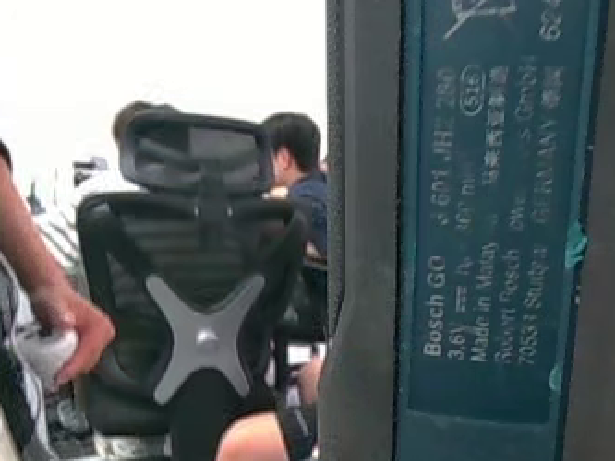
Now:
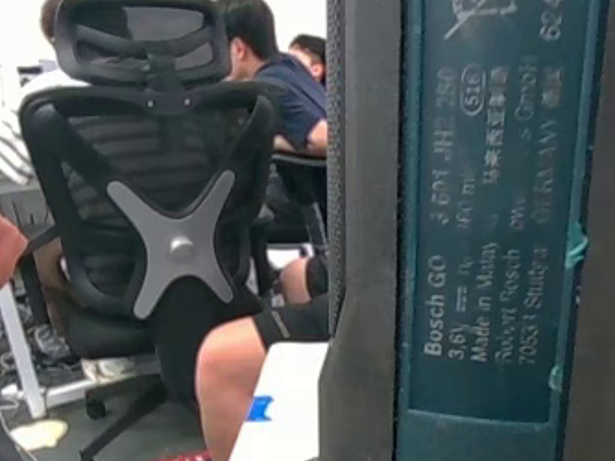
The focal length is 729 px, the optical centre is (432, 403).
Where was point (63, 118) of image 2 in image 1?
[116, 216]
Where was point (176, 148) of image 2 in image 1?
[216, 250]
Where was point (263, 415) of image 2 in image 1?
out of view
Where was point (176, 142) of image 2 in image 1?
[217, 245]
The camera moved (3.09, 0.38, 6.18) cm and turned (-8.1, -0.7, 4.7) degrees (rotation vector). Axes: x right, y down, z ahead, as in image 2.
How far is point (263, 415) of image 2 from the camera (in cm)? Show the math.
Match in image 1: out of view, so can't triangulate
Depth ≈ 56.8 cm
